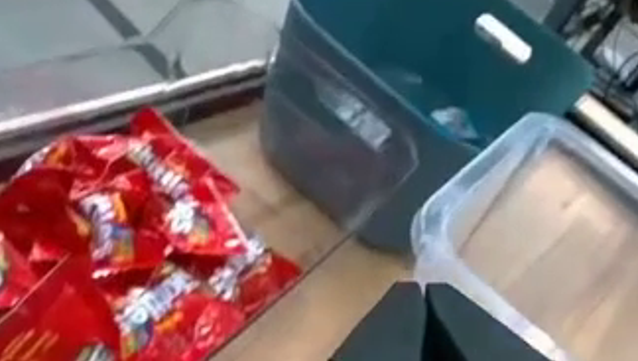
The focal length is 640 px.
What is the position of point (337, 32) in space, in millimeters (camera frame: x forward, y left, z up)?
(521, -16, 119)

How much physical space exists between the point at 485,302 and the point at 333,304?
0.180m

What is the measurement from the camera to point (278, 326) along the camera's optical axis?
370 millimetres

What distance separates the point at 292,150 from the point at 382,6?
7.66 inches

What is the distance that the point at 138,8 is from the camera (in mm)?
2152

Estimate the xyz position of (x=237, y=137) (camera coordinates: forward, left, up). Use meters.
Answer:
(0.475, 0.059, 0.031)

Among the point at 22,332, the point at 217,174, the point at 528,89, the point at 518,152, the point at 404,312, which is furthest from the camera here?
the point at 528,89

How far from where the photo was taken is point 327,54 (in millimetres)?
382

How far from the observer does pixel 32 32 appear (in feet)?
6.018

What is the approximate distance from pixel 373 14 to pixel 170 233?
30.5 cm

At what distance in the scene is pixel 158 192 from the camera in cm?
35.4

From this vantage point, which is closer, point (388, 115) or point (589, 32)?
point (388, 115)

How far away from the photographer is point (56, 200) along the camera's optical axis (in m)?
0.321

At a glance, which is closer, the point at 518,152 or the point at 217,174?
the point at 518,152

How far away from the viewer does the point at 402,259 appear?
45.6 centimetres

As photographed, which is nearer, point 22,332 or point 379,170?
point 22,332

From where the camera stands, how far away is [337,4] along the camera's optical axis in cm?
49.0

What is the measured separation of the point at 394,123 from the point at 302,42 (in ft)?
0.250

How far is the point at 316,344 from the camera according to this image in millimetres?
372

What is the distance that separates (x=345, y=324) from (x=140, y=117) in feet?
0.595

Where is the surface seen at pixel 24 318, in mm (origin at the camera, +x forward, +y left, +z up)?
(268, 120, -57)

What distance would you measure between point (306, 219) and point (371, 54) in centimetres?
22.0

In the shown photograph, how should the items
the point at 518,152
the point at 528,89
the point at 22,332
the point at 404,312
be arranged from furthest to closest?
the point at 528,89
the point at 518,152
the point at 22,332
the point at 404,312
